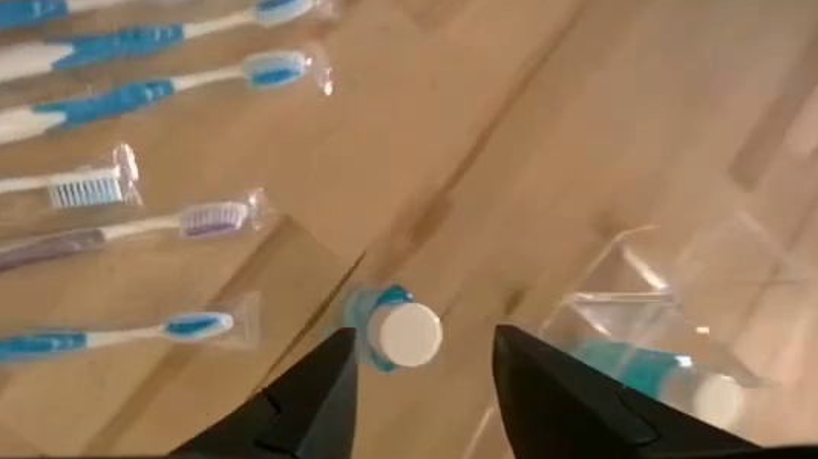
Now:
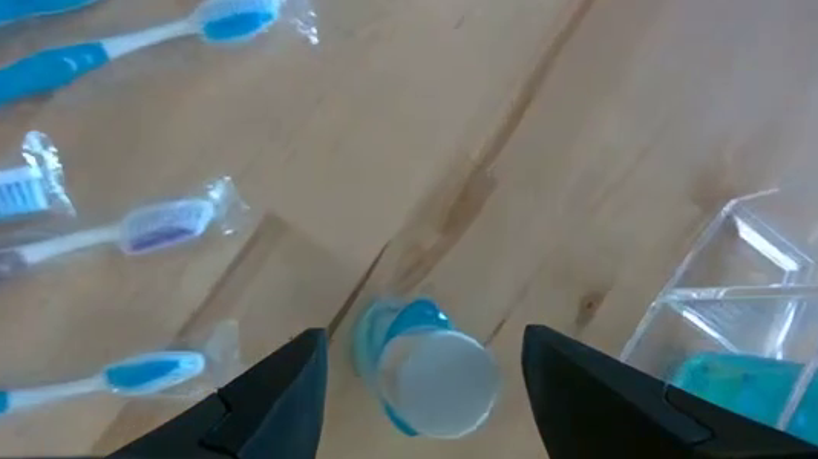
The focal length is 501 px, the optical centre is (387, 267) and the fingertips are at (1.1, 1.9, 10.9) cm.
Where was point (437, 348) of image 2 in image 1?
[410, 313]
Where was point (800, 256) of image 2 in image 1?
[664, 275]
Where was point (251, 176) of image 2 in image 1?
[276, 188]
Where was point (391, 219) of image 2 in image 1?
[374, 226]
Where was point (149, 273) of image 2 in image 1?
[196, 253]
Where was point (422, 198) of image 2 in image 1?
[398, 213]
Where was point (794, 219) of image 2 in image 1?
[664, 249]
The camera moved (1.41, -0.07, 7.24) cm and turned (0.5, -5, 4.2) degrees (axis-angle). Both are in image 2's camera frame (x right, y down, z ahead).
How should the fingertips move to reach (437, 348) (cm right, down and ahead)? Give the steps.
In image 1: (410, 313)
Lens distortion: small
Without the rotation = (410, 313) rotated by (-0.5, 5, -4.2) degrees = (458, 314)
Shift in y = 314 − 348 = -34 px
Pixels from centre = 314 − 267 = 47 px
Depth = (focal length × move down − pixels from centre × move ahead) ÷ shift = (501 × (-0.07) − 47 × 7.24) ÷ (-34) = (-35.07 − 340.28) ÷ (-34) = -375.35 ÷ (-34) = 11.0 cm
Right of the camera = (x − centre x) × depth ÷ focal length = (437 − 387) × 11.0 ÷ 501 = 1.1 cm
Down from the camera = (y − centre y) × depth ÷ focal length = (348 − 267) × 11.0 ÷ 501 = 1.8 cm
From the fingertips = (right, down, depth) − fingertips = (1.1, 1.8, 11.0) − (1.1, 1.9, 10.9) = (0.0, -0.1, 0.1) cm
Between the fingers? yes
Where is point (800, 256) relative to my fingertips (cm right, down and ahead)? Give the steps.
In image 1: (664, 275)
Lens distortion: small
Without the rotation = (664, 275) rotated by (-0.5, 5, -4.2) degrees = (724, 257)
Shift in x = 724 − 800 = -76 px
Pixels from centre = 724 − 387 = 337 px
Depth = (focal length × move right − pixels from centre × move ahead) ÷ shift = (501 × 1.41 − 337 × 7.24) ÷ (-76) = (706.41 − 2439.88) ÷ (-76) = -1733.47 ÷ (-76) = 22.8 cm
Right of the camera ≈ 19.1 cm
Down from the camera ≈ -0.5 cm
From the fingertips = (right, down, depth) − fingertips = (19.1, -0.5, 22.8) − (1.1, 1.9, 10.9) = (18.0, -2.4, 11.9) cm
Between the fingers? no
